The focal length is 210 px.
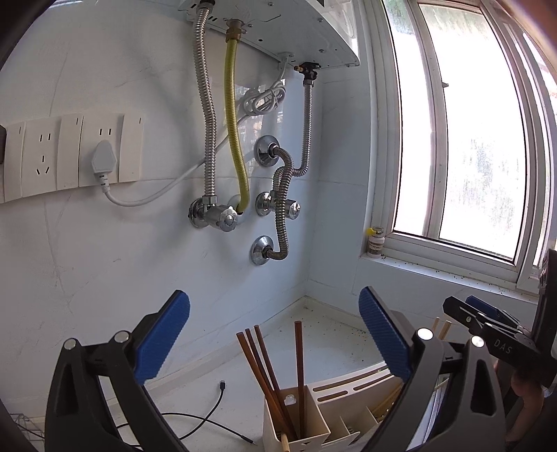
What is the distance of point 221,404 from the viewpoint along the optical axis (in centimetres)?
30.7

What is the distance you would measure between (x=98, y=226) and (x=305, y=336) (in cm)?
53.5

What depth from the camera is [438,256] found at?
0.454 metres

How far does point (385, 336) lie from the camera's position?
0.252ft

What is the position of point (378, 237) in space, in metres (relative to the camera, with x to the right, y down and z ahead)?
(0.273, 0.011, 0.523)

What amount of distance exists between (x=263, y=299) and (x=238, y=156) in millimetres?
347

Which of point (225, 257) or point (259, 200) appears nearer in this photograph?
point (225, 257)

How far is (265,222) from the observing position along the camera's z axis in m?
0.453

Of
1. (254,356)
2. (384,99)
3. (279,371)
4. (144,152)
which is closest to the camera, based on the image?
(254,356)

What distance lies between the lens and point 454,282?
1.240ft

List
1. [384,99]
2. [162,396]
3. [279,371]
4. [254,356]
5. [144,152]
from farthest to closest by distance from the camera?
1. [384,99]
2. [279,371]
3. [162,396]
4. [144,152]
5. [254,356]

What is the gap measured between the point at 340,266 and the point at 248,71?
1.751 feet

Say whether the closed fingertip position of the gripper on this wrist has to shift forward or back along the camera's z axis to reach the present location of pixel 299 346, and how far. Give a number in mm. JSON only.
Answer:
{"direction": "forward", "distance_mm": 89}

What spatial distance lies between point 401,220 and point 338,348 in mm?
396

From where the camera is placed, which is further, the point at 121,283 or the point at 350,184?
the point at 350,184

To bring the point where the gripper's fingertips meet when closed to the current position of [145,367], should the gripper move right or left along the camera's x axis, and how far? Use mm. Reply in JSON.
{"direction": "left", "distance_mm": 51}

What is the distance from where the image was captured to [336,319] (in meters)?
0.600

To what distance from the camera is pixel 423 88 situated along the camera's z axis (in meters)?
0.406

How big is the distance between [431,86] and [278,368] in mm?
868

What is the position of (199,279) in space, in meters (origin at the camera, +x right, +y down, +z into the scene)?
(-0.132, 0.080, 0.349)

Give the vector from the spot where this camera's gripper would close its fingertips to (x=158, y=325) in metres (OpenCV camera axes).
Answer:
(-0.050, 0.005, -0.054)

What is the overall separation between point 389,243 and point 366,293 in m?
0.526

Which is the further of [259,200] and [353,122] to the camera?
[353,122]

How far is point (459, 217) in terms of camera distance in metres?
0.448

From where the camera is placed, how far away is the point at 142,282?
0.872 feet

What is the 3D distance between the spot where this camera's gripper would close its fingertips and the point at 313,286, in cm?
55.4

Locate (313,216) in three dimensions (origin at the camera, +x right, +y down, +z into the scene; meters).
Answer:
(0.110, -0.047, 0.604)
